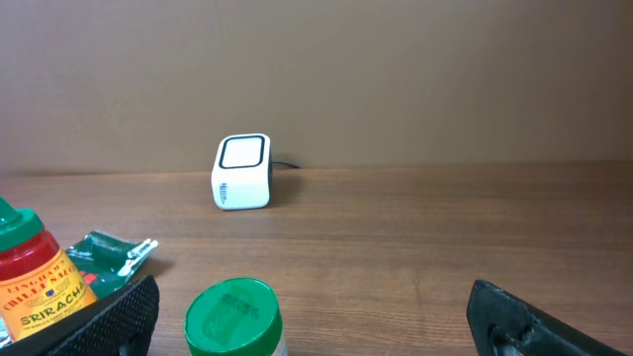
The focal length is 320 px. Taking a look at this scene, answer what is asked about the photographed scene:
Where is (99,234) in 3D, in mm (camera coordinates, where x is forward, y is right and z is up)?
(431, -290, -79)

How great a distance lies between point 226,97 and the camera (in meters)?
0.602

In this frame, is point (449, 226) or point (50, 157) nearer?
point (449, 226)

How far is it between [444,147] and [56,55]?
750 mm

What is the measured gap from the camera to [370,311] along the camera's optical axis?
12.46 inches

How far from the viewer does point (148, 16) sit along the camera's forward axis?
55.0 centimetres

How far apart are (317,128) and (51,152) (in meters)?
0.589

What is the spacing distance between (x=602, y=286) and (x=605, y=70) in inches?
15.21

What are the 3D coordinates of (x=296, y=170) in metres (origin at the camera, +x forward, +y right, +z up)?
(0.641, -0.034, 0.012)

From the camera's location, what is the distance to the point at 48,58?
0.603 m

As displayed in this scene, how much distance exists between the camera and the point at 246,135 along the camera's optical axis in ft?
1.866

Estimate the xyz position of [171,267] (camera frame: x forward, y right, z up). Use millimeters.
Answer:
(398, -177, -113)

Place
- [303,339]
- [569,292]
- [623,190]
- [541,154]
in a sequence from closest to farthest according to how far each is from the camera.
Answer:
[303,339] → [569,292] → [623,190] → [541,154]

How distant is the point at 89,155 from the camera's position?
69.0 centimetres

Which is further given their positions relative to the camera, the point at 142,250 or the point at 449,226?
the point at 449,226

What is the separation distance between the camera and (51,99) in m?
0.639

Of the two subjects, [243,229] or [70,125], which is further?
[70,125]

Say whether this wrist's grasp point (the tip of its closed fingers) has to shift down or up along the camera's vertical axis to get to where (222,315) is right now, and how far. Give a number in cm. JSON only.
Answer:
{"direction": "down", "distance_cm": 6.1}

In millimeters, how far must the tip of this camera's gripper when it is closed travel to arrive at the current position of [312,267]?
296

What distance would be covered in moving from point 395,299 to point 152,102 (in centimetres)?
56.2

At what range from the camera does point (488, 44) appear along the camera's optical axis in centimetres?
51.8

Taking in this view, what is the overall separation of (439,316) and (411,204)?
215 millimetres

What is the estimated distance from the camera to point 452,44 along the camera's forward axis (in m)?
0.523

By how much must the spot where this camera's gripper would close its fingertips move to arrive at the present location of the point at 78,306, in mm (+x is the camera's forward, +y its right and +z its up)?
(155, -184, -67)

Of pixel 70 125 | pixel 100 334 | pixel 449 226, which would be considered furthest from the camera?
pixel 70 125

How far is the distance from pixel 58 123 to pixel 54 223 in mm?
261

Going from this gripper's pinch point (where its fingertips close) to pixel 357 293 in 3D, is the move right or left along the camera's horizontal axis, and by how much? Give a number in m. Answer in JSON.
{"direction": "right", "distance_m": 0.047}
